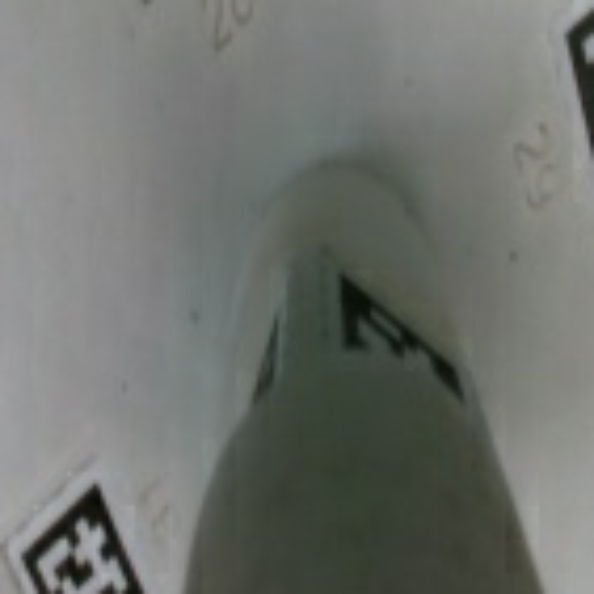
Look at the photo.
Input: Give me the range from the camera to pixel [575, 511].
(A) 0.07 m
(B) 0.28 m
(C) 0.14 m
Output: C
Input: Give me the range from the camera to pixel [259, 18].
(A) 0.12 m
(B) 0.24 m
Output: A
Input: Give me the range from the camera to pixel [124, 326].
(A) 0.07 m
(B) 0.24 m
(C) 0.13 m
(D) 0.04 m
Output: C
